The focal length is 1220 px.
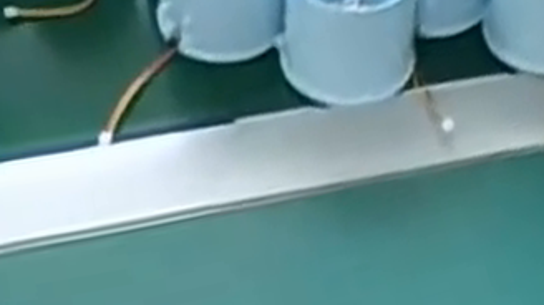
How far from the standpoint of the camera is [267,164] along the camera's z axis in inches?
19.44

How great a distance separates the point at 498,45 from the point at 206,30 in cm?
12.4

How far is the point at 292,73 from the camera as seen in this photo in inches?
20.02

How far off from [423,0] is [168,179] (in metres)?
0.134

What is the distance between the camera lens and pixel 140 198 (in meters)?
0.483

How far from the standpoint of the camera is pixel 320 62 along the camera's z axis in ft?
1.662

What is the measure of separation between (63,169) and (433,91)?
6.02 inches

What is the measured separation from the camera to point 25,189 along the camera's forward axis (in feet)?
1.540

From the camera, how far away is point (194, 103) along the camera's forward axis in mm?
562

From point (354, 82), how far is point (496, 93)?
0.060 metres

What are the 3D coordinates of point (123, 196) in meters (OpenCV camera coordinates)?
(-0.058, 0.017, 0.482)

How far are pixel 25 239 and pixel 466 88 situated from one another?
0.188 meters

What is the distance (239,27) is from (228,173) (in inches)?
2.50

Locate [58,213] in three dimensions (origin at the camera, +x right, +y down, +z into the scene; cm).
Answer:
(-8.1, 2.3, 47.2)

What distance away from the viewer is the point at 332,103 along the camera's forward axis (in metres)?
0.508

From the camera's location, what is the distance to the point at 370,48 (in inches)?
19.84

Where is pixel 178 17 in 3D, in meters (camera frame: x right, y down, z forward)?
(-0.039, -0.056, 0.516)

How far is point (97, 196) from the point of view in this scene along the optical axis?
479 millimetres
